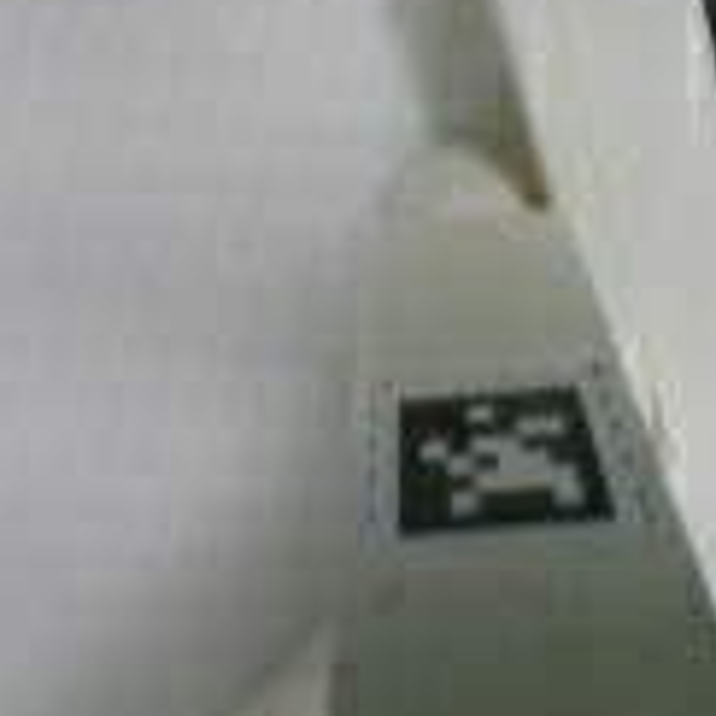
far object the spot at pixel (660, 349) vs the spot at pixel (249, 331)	The spot at pixel (249, 331)
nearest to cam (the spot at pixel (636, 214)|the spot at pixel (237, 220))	The spot at pixel (636, 214)
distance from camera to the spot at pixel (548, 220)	5.9 inches
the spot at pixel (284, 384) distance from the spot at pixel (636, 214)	2.7 inches
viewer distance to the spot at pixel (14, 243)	6.7 inches
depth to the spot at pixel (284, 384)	6.9 inches
